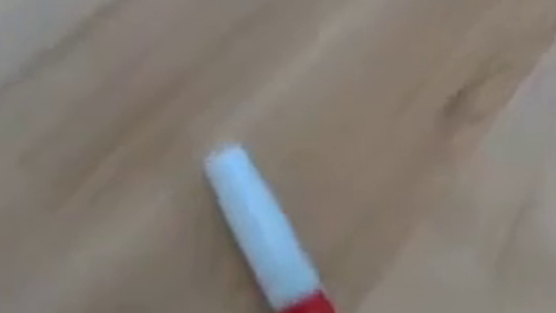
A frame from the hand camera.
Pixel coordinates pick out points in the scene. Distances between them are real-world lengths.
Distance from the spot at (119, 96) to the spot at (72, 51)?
1.2 cm
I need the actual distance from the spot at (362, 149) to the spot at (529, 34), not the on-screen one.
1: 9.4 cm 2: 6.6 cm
2
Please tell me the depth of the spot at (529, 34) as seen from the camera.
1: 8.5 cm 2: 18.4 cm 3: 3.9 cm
2
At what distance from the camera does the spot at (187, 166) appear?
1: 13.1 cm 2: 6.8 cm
1
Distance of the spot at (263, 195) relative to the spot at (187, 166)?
1.6 cm
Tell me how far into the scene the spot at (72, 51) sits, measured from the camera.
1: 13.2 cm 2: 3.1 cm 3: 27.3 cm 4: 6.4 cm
1
